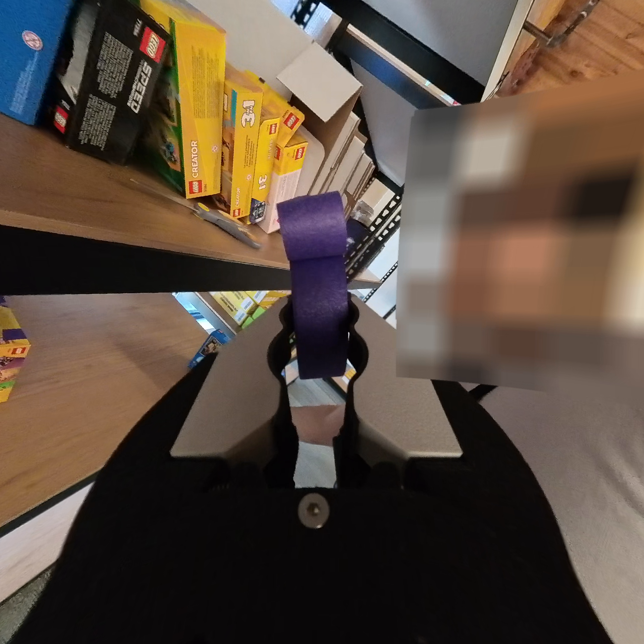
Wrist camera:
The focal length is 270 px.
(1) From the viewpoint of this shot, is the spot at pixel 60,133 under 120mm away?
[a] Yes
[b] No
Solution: [b]
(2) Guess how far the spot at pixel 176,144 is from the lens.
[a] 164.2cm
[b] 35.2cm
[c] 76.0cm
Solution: [b]
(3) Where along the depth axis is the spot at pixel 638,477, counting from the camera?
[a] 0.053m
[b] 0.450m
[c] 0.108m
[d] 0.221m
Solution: [d]
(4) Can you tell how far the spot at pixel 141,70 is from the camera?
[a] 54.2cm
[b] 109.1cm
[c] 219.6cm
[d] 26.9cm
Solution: [d]
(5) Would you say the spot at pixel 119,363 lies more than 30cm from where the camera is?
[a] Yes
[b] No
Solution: [a]
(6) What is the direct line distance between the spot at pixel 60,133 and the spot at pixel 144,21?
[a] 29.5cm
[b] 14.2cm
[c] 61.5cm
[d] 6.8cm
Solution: [b]
